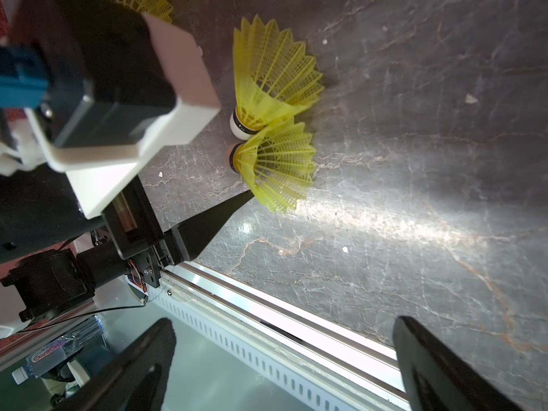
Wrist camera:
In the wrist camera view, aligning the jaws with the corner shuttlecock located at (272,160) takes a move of 10 millimetres to the left and 35 millimetres up.
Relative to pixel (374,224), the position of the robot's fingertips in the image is lower.
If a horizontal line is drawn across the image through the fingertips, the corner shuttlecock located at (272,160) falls above it.
